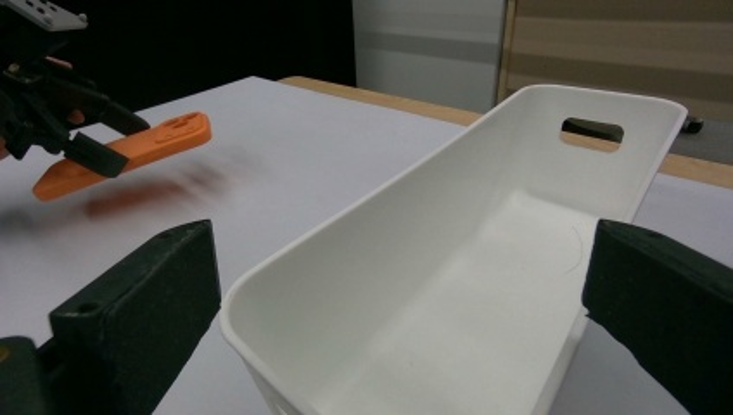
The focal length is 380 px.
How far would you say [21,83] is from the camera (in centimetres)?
28.9

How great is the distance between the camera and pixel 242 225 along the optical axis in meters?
0.32

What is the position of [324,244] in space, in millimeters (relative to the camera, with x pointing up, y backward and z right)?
(-16, -156, -17)

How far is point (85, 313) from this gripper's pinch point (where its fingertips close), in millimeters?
77

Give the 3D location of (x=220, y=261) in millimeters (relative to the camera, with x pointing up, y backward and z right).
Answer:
(-42, -284, -110)

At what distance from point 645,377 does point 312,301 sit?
17.1 cm

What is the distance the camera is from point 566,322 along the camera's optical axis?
215 mm

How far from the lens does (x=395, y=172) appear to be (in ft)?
1.24

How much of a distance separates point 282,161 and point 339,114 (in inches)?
5.61

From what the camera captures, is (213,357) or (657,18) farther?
(657,18)

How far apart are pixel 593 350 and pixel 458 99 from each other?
150.0 cm

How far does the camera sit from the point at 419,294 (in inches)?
9.21

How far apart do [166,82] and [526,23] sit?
1210 millimetres

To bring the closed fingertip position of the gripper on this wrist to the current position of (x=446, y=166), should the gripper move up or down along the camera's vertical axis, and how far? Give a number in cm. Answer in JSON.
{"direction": "up", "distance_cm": 2.9}

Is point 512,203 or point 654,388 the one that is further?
point 512,203

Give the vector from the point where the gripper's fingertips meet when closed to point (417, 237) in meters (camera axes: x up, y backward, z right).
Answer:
(-0.011, -0.103, 0.021)

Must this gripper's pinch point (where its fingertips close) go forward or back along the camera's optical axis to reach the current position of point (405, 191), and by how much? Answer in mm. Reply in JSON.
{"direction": "forward", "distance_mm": 75}

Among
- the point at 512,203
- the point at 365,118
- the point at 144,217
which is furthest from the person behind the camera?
the point at 365,118

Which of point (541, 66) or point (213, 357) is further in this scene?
point (541, 66)

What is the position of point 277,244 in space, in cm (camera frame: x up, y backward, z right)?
(-3.0, -29.6, -7.0)

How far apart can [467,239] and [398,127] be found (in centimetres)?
23.8

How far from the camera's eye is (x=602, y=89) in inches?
48.87

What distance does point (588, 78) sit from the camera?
1.25m

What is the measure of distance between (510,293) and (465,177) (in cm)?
7.8

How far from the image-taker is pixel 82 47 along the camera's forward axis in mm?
978

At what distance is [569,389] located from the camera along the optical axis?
185mm

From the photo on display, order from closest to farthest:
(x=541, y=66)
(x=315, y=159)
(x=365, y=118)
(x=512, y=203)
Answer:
(x=512, y=203) < (x=315, y=159) < (x=365, y=118) < (x=541, y=66)
